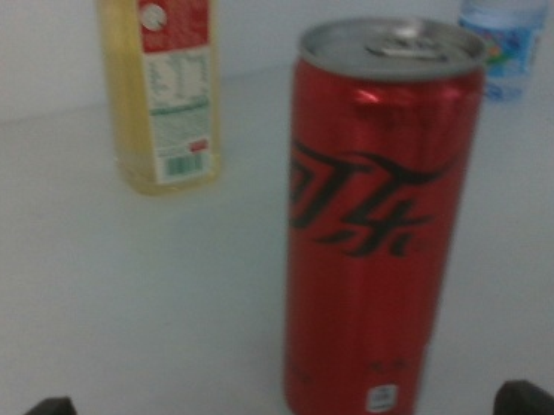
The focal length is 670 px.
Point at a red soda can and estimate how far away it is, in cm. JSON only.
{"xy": [389, 72], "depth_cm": 17.7}
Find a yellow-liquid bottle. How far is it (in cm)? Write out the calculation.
Location: (160, 54)
Opposite edges: (108, 98), (218, 93)
Apparent size = sqrt((218 - 108)^2 + (98 - 93)^2) = 110 px
Actual size ≈ 6.7 cm
Distance from the camera = focal length * actual size / apparent size = 670 * 6.7 / 110 = 40.8 cm
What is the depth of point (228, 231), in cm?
39.7
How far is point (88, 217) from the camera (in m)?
0.410
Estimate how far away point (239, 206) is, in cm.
42.3
